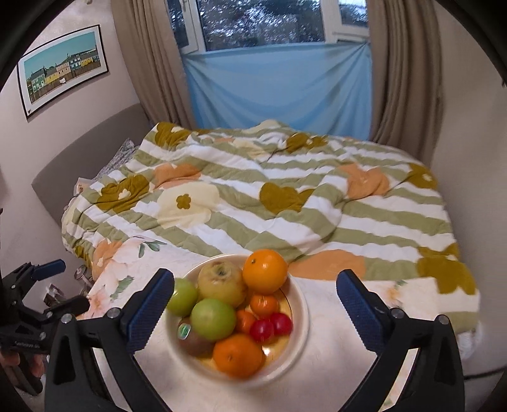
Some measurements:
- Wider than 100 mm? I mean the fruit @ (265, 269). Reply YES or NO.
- NO.
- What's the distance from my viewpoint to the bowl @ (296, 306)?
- 23.7 cm.
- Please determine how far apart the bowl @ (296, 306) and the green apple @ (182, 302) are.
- 15.1 cm.
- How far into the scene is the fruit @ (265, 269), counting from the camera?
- 23.3 cm.
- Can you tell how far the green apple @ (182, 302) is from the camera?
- 22.1 cm.
